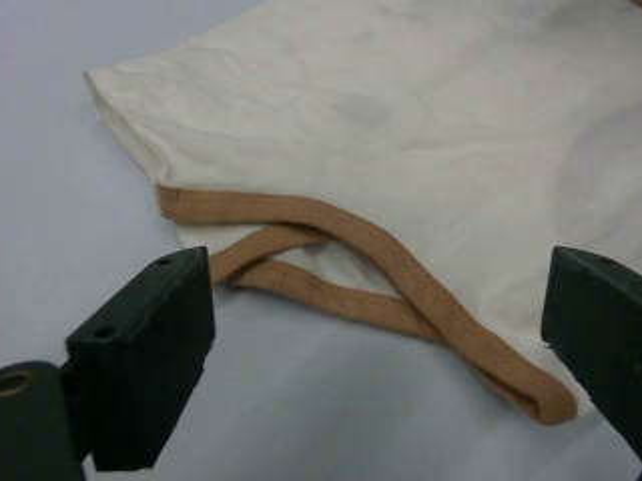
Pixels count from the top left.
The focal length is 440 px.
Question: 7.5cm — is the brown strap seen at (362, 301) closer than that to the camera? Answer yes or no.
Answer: No

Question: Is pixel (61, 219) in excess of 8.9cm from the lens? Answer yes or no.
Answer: Yes

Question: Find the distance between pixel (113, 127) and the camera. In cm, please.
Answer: Around 19.2cm.

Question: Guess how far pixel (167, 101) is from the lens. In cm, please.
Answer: Maybe 19.2cm.

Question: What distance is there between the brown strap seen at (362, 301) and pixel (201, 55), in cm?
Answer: It comes to 14.7cm.

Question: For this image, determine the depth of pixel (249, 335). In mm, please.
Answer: I'd estimate 146mm.

